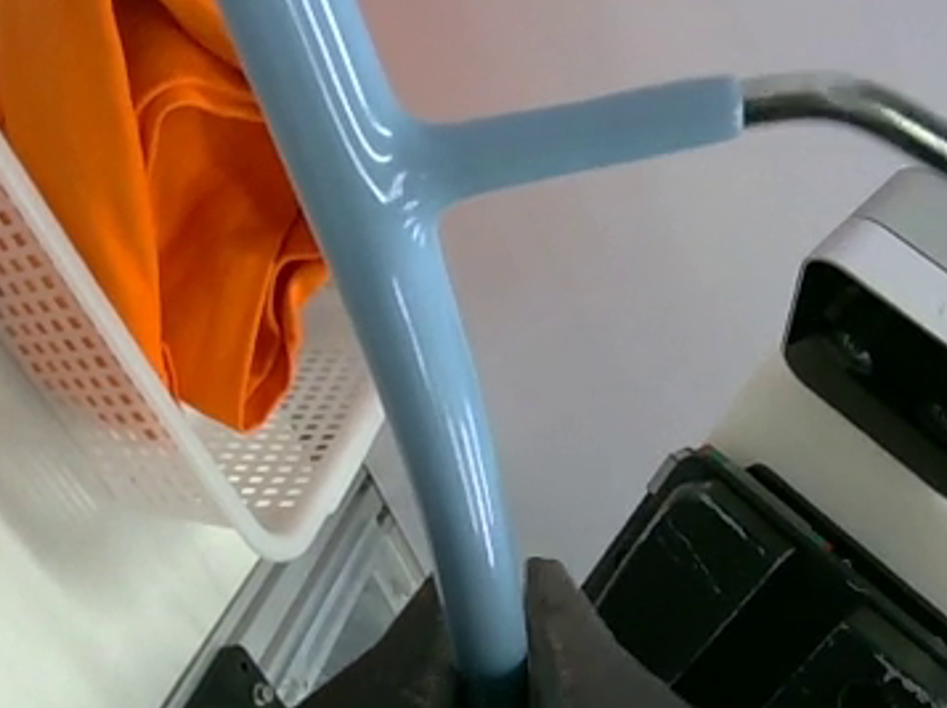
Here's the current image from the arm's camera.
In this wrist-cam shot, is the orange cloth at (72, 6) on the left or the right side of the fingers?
The orange cloth? left.

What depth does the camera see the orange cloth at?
38 cm or so.

